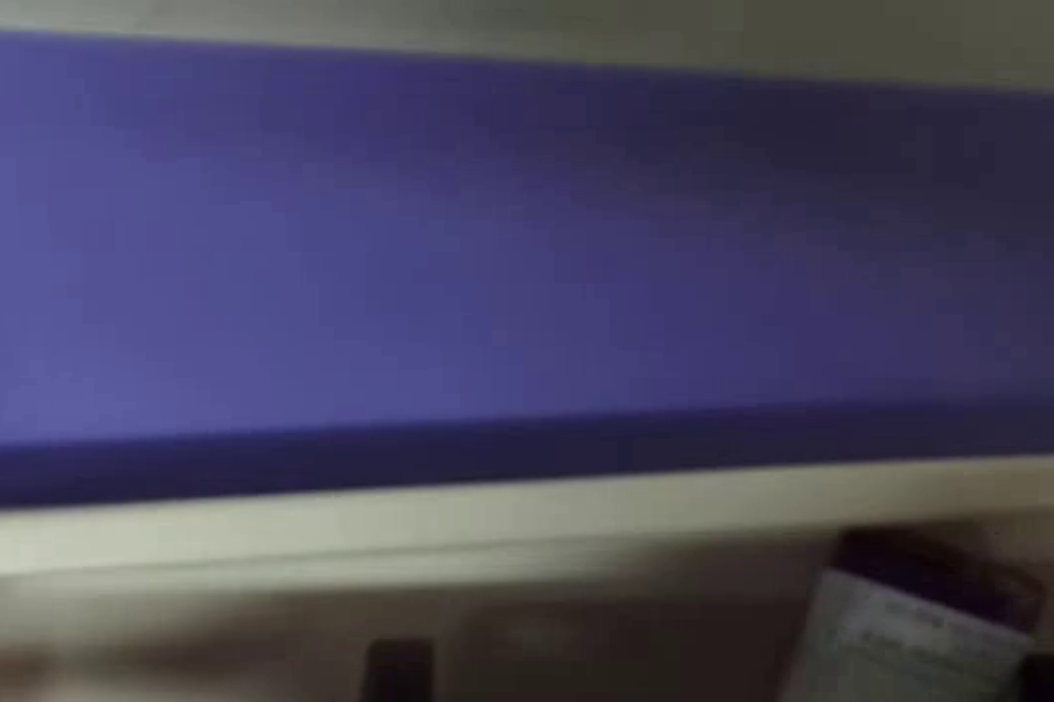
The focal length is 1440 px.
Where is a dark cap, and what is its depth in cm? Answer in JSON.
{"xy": [938, 579], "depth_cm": 16.3}
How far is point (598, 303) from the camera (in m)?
0.173
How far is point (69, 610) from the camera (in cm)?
16.8
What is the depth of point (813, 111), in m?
0.174
